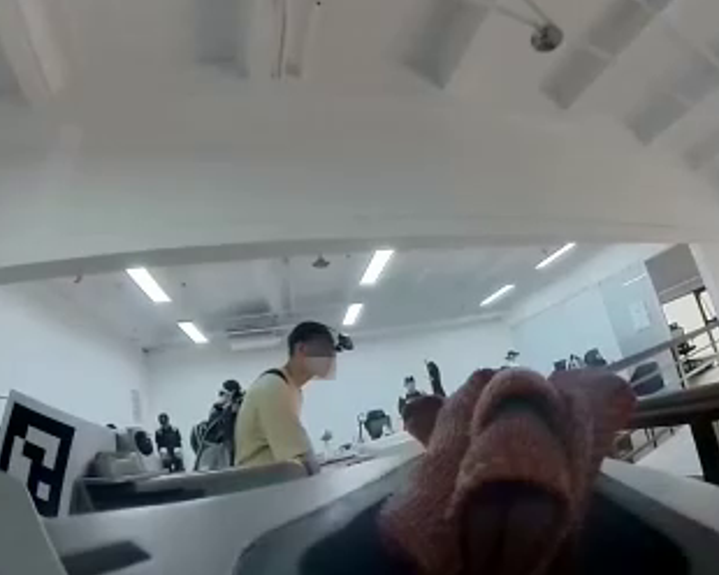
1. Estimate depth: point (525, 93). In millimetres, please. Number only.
2911
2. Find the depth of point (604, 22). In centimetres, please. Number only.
206.2
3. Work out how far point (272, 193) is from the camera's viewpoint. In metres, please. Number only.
2.179
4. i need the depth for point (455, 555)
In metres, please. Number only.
0.060
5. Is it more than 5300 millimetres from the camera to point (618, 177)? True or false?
False.
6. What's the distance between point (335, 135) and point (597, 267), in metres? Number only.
4.680
